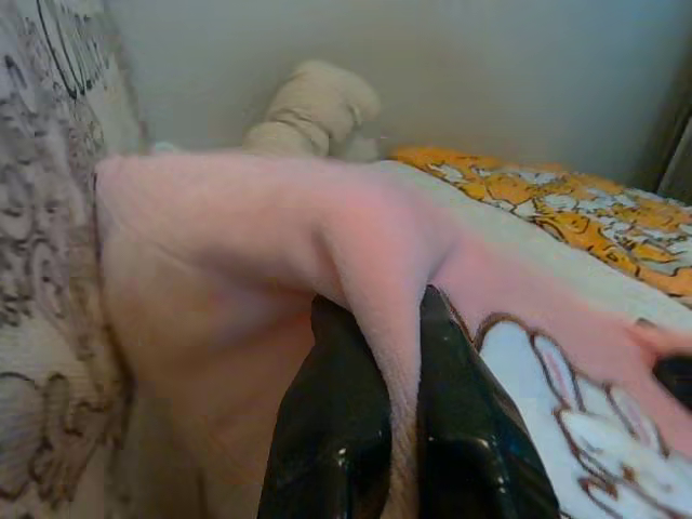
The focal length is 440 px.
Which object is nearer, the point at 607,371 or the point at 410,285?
the point at 410,285

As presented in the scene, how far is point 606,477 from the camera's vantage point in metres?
0.09

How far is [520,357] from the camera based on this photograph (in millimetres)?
114

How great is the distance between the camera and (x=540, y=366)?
0.12 metres

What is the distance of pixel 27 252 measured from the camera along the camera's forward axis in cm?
14.0

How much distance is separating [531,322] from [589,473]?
0.04 metres

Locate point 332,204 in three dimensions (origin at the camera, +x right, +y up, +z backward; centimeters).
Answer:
(-0.4, 1.1, -8.8)

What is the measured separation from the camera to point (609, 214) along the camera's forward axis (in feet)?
3.77

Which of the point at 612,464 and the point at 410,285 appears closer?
the point at 410,285

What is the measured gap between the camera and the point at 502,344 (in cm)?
11.5

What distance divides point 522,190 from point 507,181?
0.09m

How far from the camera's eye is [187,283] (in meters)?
0.12

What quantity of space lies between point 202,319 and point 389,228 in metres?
0.06

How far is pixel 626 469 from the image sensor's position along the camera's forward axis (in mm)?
98

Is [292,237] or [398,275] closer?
[398,275]

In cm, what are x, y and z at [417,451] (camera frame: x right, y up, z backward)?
(0.9, -2.6, -6.1)

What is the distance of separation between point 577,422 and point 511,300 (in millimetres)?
36
